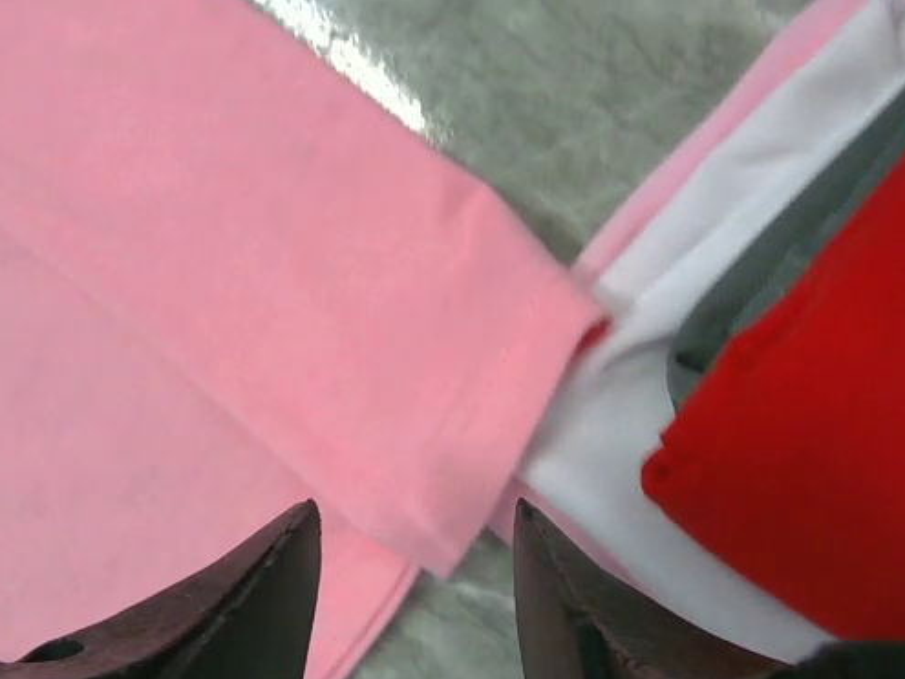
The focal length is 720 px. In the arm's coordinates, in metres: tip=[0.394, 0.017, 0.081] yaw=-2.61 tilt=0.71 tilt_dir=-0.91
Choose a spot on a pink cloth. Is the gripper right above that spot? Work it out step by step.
Pink cloth: pixel (165, 293)
Where the gripper would land: (438, 473)
Offset right in the picture ≈ -0.087 m
Offset up in the picture ≈ 0.048 m
Picture right, in the arm's axes = (cos(yaw), sin(yaw)) = (cos(-2.61), sin(-2.61)) = (-0.862, -0.507)
Picture up, in the arm's axes = (-sin(yaw), cos(yaw)) = (0.507, -0.862)
Move = offset right × picture right + offset up × picture up = -0.087 × (-0.862, -0.507) + 0.048 × (0.507, -0.862) = (0.099, 0.003) m
Goal = tip + move = (0.394, 0.017) + (0.099, 0.003) = (0.493, 0.020) m
Distance to move = √(0.099² + 0.003²) = 0.099 m
Lined up (within 0.02 m)? 0.099 ≥ 0.02, so no
